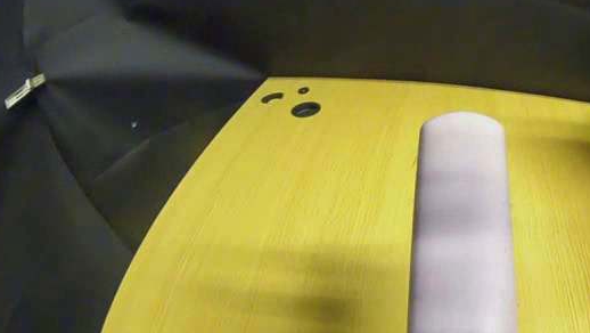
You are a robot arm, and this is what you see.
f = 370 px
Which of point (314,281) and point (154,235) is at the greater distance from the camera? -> point (154,235)
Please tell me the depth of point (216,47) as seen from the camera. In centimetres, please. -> 75.4 cm
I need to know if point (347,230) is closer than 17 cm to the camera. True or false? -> false
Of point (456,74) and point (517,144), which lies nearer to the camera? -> point (517,144)
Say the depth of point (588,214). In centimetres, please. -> 33.2 cm
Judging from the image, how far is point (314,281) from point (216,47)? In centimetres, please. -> 60.7 cm
